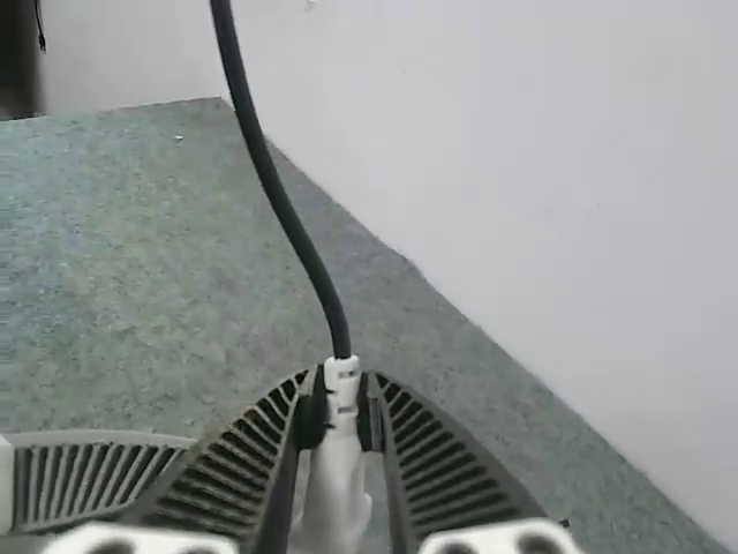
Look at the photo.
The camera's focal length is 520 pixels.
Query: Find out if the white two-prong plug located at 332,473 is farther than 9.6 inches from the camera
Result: Nope
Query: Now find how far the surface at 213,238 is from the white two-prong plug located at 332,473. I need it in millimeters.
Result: 440 millimeters
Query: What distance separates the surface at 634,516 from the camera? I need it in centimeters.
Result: 43.7 centimeters
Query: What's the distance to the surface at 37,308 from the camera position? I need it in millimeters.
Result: 405 millimeters
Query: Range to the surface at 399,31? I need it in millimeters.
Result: 503 millimeters
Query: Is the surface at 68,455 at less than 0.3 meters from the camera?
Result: Yep
